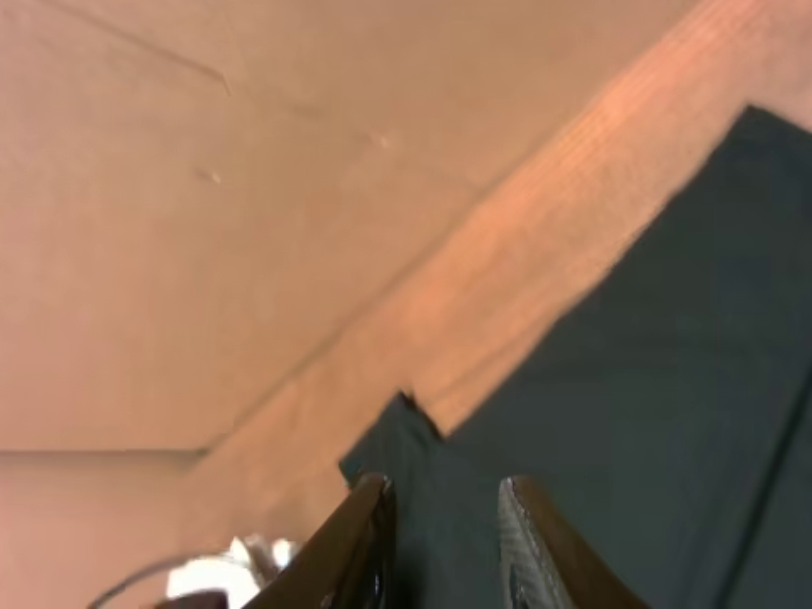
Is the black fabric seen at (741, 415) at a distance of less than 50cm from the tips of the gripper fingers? yes
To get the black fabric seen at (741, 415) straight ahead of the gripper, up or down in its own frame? down
